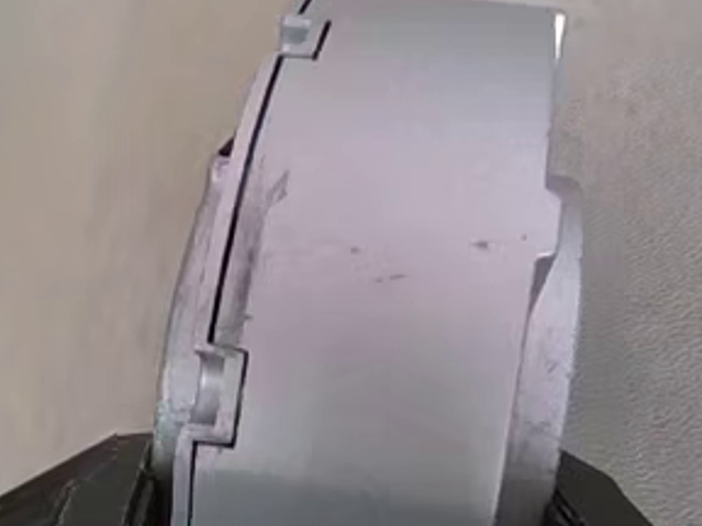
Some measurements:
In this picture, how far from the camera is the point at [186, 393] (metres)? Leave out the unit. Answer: 0.080
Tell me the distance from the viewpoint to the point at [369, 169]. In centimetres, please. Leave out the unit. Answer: 8.6
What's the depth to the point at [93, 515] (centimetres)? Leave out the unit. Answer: 7.8
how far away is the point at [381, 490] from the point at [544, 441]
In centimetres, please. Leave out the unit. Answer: 1.4
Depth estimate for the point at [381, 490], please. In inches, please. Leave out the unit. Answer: 3.1
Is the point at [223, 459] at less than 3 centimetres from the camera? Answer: no
